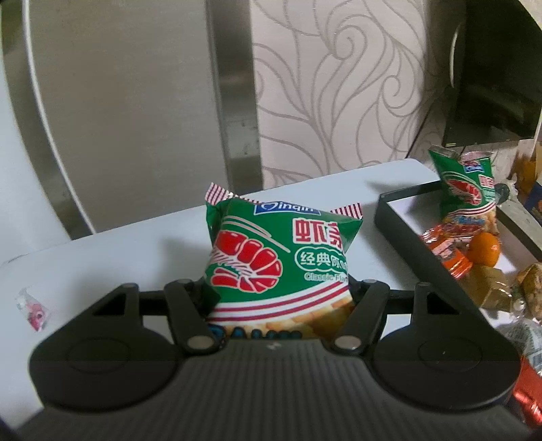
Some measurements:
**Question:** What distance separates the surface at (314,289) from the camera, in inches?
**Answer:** 3.5in

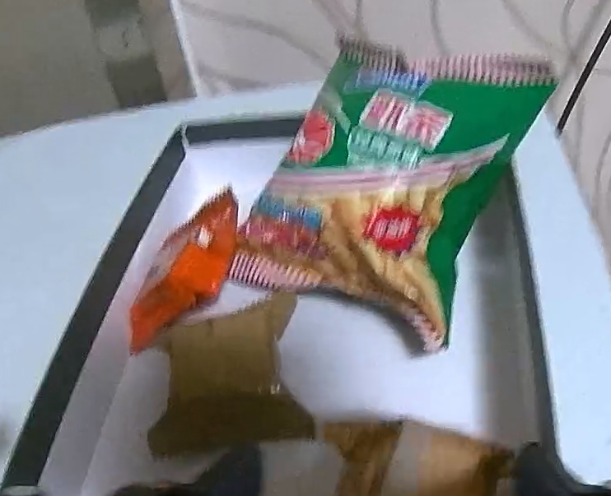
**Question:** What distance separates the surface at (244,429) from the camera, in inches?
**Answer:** 8.3in

